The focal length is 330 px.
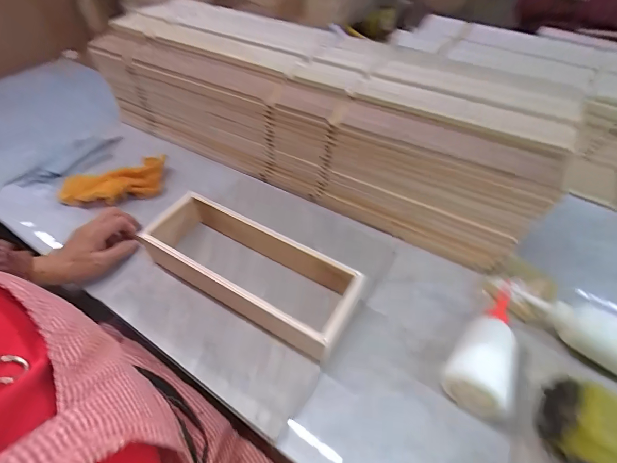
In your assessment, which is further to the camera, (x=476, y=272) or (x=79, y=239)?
(x=476, y=272)

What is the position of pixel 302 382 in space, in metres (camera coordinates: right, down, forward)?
(-0.007, 0.172, 0.378)

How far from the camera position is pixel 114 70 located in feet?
1.99

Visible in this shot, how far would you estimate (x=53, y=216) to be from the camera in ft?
1.77

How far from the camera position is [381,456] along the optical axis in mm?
340

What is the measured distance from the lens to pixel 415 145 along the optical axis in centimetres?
40.4

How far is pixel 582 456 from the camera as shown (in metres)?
0.30

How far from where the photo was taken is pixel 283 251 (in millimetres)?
453

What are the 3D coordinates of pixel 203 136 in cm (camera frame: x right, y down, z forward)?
(-19.2, -17.4, 60.7)

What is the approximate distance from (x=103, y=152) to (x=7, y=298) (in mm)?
520

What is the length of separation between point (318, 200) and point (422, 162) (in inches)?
7.74

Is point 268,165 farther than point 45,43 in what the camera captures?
No

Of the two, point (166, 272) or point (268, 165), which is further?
point (268, 165)

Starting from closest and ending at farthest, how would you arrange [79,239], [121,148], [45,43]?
[79,239] < [121,148] < [45,43]

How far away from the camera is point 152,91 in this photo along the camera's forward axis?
58.7 centimetres

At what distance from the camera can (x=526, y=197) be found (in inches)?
15.24

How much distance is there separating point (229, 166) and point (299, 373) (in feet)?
1.33

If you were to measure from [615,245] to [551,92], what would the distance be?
0.837ft

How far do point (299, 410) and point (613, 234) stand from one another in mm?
549

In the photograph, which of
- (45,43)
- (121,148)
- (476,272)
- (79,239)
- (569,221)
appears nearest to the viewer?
(79,239)

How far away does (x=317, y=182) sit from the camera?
533 mm

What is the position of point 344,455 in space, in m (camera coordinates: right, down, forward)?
(0.037, 0.227, 0.337)

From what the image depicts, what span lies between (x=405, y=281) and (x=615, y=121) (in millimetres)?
505
